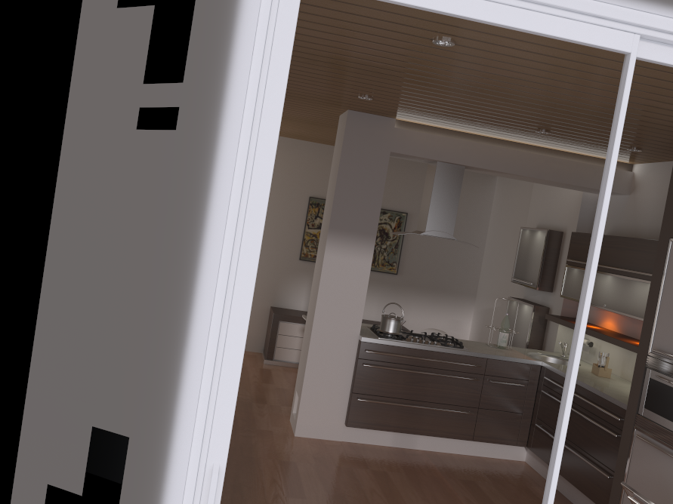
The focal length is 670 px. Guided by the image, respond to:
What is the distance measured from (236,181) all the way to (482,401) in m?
4.34

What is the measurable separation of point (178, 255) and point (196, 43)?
1.92 ft

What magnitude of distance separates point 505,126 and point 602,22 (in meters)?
2.99

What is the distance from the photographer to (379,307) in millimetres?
8586

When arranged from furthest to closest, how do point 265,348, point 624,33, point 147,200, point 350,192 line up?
1. point 265,348
2. point 350,192
3. point 624,33
4. point 147,200

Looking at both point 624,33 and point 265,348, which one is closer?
point 624,33

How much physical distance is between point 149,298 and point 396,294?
22.6 feet

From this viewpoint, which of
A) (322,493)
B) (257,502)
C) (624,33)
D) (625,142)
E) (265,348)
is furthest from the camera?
(265,348)

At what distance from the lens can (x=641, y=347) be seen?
14.5 ft

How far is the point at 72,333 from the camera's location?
1831mm

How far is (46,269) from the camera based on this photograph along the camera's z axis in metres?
1.81

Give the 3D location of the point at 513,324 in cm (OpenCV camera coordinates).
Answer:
(182, 74, 694)

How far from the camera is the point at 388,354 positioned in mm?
5472

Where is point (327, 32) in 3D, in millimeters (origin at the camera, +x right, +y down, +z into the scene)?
(-44, -1050, 3188)

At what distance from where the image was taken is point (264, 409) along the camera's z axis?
6.10 meters

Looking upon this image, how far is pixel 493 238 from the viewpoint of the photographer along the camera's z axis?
8528mm

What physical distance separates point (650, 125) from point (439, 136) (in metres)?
1.75

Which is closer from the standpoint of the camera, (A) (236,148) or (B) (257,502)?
(A) (236,148)

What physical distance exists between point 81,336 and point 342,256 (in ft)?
12.1

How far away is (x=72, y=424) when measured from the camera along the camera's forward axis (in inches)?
72.9

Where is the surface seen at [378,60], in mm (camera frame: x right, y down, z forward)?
(226, -1027, 3593)

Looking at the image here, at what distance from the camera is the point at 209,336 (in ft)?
6.23
